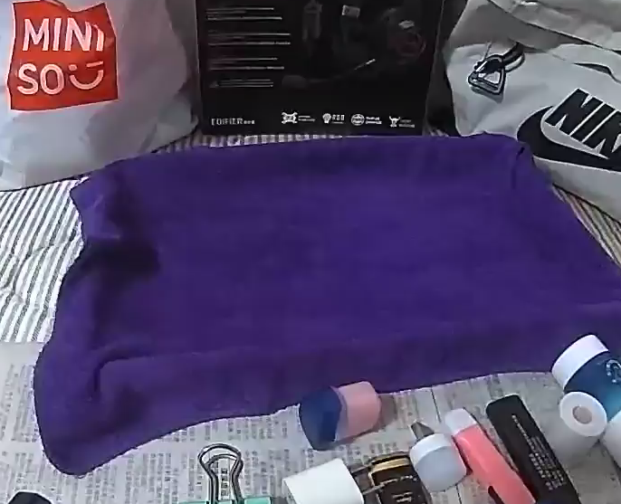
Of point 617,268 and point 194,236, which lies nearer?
point 617,268

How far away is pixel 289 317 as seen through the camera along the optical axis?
1.081ft

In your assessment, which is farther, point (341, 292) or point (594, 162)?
point (594, 162)

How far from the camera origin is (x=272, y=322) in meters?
0.326

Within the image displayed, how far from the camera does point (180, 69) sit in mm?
462

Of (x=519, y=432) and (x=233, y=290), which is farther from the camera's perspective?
(x=233, y=290)

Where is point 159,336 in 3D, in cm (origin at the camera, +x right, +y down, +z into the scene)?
(-8.6, 4.7, 30.6)

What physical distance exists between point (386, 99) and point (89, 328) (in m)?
0.344

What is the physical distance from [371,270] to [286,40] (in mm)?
224

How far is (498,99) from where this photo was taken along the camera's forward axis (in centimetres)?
46.9

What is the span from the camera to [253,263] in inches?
14.41

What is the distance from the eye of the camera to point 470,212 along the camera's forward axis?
42.5 cm

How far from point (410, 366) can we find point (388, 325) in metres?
0.045

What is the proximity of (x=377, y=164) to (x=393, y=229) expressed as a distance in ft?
0.224

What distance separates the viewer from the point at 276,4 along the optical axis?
43.5cm

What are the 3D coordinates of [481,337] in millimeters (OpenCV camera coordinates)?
(92, 44, 286)

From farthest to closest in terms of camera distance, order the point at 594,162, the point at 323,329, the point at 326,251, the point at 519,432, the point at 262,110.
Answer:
the point at 262,110
the point at 594,162
the point at 326,251
the point at 323,329
the point at 519,432

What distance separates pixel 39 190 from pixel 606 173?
48.2cm

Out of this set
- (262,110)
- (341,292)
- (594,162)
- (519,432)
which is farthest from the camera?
(262,110)

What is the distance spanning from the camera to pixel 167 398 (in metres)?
0.262

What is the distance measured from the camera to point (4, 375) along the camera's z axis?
28.8cm

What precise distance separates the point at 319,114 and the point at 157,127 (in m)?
0.146

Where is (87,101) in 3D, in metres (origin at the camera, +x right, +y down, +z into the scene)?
(-0.168, -0.120, 0.392)
